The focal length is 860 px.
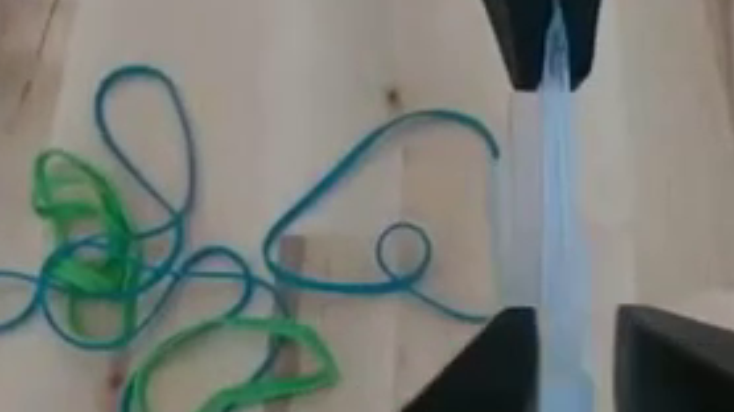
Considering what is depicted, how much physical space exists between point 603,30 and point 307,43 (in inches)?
4.77

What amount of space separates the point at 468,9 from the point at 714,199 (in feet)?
0.41

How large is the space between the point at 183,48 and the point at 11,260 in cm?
10.1

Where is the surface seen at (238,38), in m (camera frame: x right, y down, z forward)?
(-0.049, -0.067, 0.352)

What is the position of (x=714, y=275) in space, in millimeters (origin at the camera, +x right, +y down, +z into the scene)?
(129, 26, 304)

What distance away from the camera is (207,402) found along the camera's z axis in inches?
11.81

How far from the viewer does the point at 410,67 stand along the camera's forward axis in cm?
34.3

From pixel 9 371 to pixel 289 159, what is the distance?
11.9 cm

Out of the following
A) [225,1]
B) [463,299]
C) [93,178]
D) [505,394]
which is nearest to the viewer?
[505,394]

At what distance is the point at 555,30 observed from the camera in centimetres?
11.9

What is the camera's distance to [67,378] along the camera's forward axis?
307 millimetres

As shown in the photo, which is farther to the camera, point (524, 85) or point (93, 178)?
point (93, 178)

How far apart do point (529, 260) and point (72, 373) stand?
16.3 centimetres

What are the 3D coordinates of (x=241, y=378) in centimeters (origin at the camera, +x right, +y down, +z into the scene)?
(-4.1, 5.9, 30.3)

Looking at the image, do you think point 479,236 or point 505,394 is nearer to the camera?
point 505,394

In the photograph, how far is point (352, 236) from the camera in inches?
12.55

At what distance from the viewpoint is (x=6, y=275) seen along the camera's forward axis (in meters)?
0.32

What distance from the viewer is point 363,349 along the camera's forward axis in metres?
0.30

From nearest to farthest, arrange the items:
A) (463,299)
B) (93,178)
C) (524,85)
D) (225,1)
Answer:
(524,85) → (463,299) → (93,178) → (225,1)

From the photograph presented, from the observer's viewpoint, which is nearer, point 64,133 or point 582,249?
point 582,249

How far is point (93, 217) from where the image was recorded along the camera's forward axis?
32.7 centimetres

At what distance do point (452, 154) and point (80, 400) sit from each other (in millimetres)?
156

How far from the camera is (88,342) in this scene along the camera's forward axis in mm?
309
